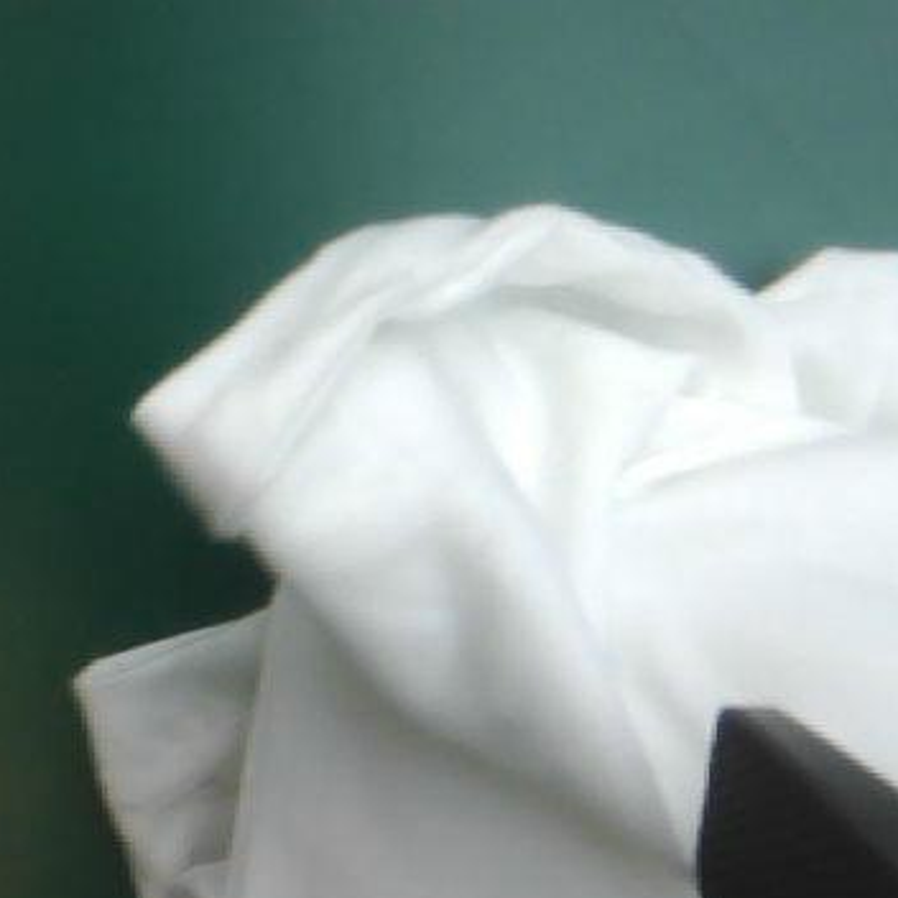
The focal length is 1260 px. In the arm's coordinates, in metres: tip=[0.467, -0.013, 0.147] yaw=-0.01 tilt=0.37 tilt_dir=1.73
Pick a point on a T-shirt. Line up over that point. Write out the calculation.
T-shirt: at (552, 679)
Going straight down, the gripper lands at: (321, 699)
Error right in the image ≈ 0.028 m
Error up in the image ≈ 0.004 m
Image right, in the arm's axes = (cos(yaw), sin(yaw)) = (cos(-0.01), sin(-0.01)) = (1.000, -0.010)
Image up, in the arm's axes = (-sin(yaw), cos(yaw)) = (0.010, 1.000)
Move = error right × image right + error up × image up = 0.028 × (1.000, -0.010) + 0.004 × (0.010, 1.000) = (0.028, 0.004) m
Target = tip + move = (0.467, -0.013) + (0.028, 0.004) = (0.495, -0.009) m
Distance to move = √(0.028² + 0.004²) = 0.028 m
Lined up before the move (within 0.02 m)? 0.028 ≥ 0.02, so no
